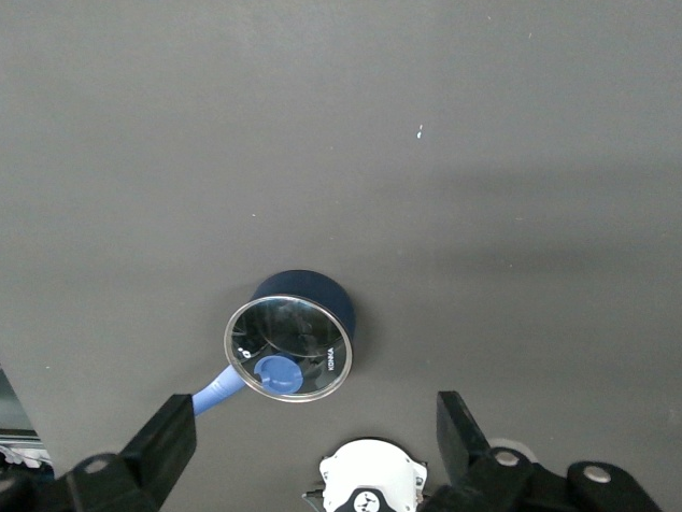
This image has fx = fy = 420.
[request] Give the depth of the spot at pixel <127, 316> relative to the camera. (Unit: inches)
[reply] 26.3
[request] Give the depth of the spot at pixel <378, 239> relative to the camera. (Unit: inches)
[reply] 22.0
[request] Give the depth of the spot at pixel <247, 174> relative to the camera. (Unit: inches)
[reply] 21.4
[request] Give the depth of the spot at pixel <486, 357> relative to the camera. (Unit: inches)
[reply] 24.1
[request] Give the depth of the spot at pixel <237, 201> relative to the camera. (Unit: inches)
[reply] 22.2
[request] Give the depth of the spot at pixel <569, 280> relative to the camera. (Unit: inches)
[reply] 21.5
